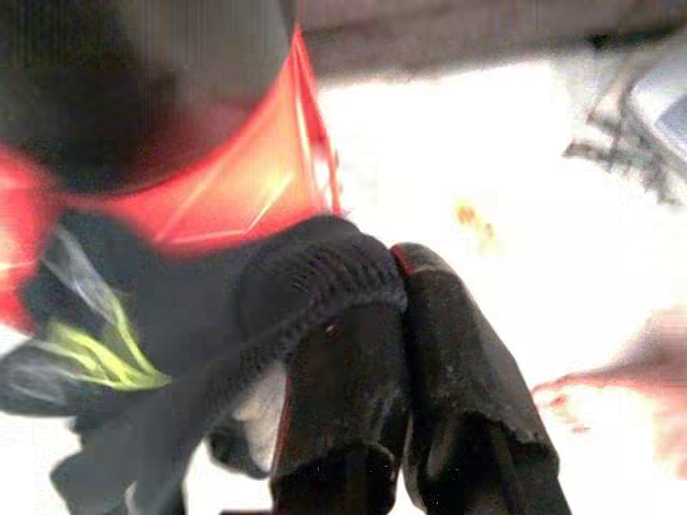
Operator: What depth would a depth sensor at the camera report for the surface at <551, 235>?
Robot: 71.7 cm.
Operator: How far away does the surface at <534, 363> sit from the point where this was shot?
Robot: 66.5 cm.
Operator: distance camera the surface at <430, 28>
Robot: 59.4 cm.
Operator: Give me the direct distance from the surface at <534, 363> to the surface at <551, 235>.
Robot: 21.0 cm.
Operator: At what distance from the camera does the surface at <566, 308> appear?
Robot: 68.4 cm.
